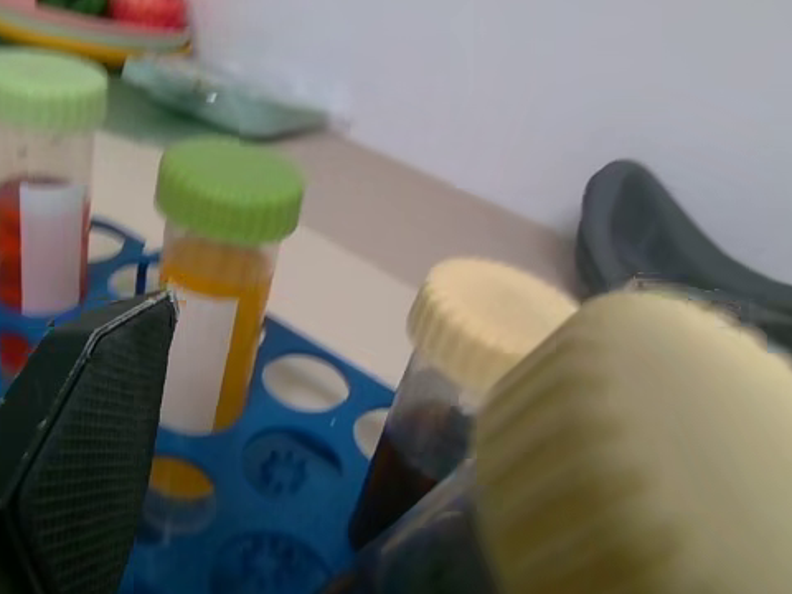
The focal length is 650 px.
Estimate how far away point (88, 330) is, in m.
0.07
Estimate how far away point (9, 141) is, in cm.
17.8
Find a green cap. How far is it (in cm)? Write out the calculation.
Pixel: (225, 190)
Edge pixels: (159, 178), (301, 201)
Size in pixels = √((301 - 159)² + (201 - 178)²) = 144 px
True size ≈ 3.4 cm
Distance from the camera = focal length × true size / size in pixels = 650 × 3.4 / 144 = 15.3 cm
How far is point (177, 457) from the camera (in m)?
0.17
